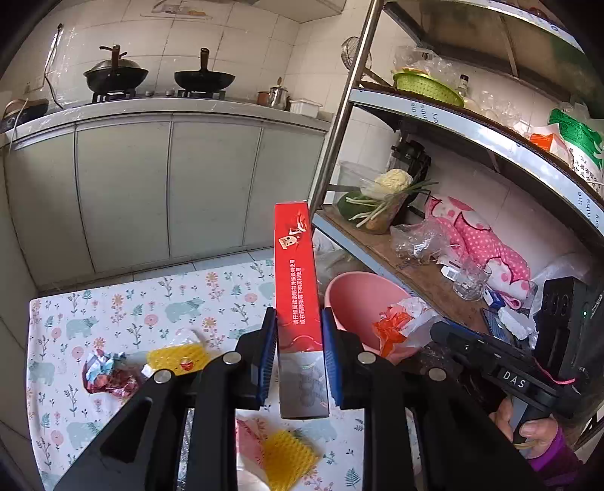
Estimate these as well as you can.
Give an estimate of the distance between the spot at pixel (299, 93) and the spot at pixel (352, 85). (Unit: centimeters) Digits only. 89.6
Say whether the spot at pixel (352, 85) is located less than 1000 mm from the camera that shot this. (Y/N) Y
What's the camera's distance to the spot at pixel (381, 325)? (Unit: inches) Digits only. 7.9
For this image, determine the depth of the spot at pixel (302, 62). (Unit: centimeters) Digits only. 110.6
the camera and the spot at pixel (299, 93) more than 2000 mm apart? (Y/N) N
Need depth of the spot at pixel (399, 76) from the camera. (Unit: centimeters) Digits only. 43.6
